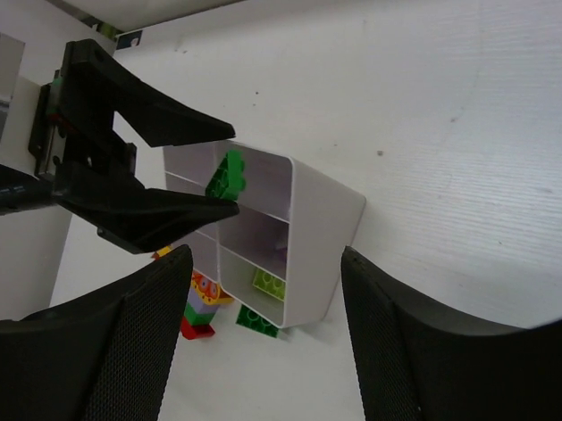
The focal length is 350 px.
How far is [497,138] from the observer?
298 mm

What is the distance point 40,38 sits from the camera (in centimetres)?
74.0

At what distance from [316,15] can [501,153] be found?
28.9 cm

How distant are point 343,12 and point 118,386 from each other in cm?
45.4

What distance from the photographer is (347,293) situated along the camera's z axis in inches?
5.35

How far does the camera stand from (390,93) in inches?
14.40

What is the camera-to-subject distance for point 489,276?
0.285m

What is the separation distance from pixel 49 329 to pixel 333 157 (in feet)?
1.179

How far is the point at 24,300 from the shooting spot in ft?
2.664

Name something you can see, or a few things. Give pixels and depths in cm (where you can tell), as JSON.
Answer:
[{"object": "lime brick", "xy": [269, 282]}, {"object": "boxes", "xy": [325, 228], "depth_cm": 31.6}]

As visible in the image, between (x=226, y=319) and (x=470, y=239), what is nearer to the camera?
(x=470, y=239)

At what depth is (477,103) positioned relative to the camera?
313 millimetres

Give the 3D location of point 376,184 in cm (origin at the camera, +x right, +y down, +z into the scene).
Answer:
(9.8, -2.7, 36.0)

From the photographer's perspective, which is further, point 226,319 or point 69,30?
point 69,30

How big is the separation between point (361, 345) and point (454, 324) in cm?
4.8

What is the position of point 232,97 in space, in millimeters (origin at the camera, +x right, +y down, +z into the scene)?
(-72, -168, 521)

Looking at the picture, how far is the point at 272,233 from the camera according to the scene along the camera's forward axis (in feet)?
1.344
